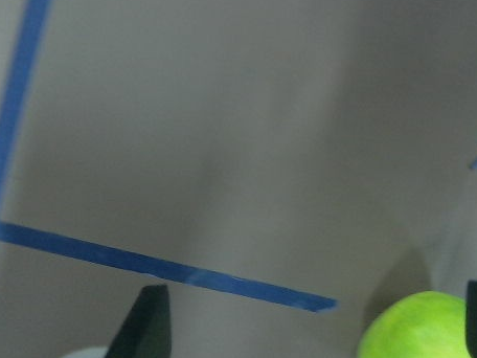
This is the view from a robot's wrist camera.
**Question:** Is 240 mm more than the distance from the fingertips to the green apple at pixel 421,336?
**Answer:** Yes

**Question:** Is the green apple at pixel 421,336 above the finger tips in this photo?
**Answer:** No

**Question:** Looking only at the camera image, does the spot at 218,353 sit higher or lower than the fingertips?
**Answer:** Lower

